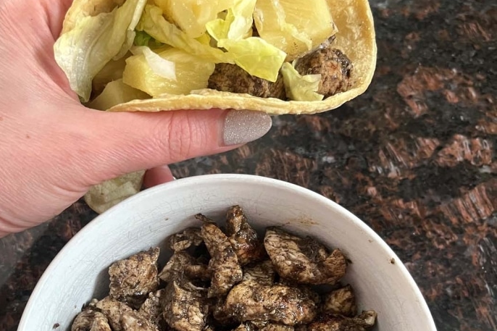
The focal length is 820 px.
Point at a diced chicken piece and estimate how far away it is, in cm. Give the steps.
Location: (270, 303)
Edge pixels: (227, 300), (316, 307)
Size in pixels = √((316 - 227)² + (307 - 300)²) = 89 px
True size ≈ 3.4 cm
Distance from the camera = focal length · true size / size in pixels = 820 · 3.4 / 89 = 31.3 cm
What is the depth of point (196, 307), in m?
0.312
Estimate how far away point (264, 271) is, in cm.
32.7
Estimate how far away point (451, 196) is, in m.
0.386
